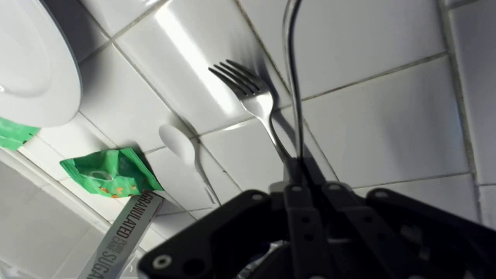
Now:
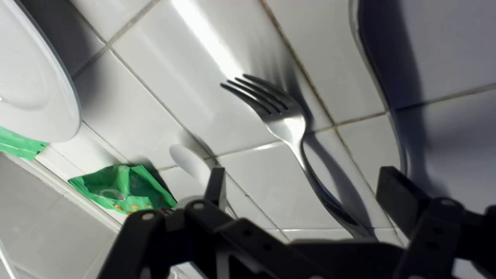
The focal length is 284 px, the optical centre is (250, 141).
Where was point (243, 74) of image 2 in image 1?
[226, 59]
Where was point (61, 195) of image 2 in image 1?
[39, 188]
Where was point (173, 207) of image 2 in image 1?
[155, 190]
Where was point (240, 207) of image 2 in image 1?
[217, 184]
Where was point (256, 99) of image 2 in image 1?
[235, 81]
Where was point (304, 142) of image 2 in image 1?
[272, 118]
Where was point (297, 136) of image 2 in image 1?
[267, 111]
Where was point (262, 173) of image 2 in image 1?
[238, 149]
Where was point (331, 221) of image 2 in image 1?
hidden
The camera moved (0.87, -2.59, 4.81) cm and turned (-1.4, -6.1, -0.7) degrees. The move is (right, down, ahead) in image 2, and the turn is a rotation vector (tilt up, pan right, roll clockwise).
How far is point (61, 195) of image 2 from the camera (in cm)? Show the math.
Same point in image 1: (39, 188)
Lens distortion: small
Without the rotation = (39, 188) rotated by (1.4, 6.1, 0.7) degrees = (83, 176)
Shift in x = 83 - 61 = 22 px
Pixels from centre = 83 - 250 = -167 px
Depth = (focal length * move right - pixels from centre * move ahead) / shift = (284 * 0.87 - (-167) * 4.81) / 22 = (247.08 - (-803.27)) / 22 = 1050.35 / 22 = 47.7 cm
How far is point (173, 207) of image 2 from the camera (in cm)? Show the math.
Same point in image 1: (155, 190)
Lens distortion: small
Without the rotation = (155, 190) rotated by (1.4, 6.1, 0.7) degrees = (187, 181)
Shift in y = 181 - 207 = -26 px
Pixels from centre = 181 - 141 = 40 px
Depth = (focal length * move down - pixels from centre * move ahead) / shift = (284 * (-2.59) - 40 * 4.81) / (-26) = (-735.56 - 192.4) / (-26) = -927.96 / (-26) = 35.7 cm
